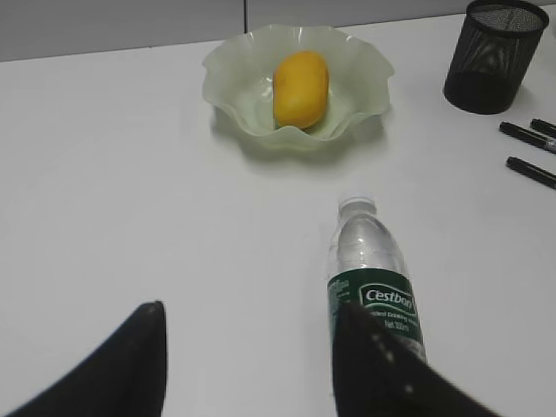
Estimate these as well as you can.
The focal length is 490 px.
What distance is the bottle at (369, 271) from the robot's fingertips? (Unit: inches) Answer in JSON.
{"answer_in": 10.2}

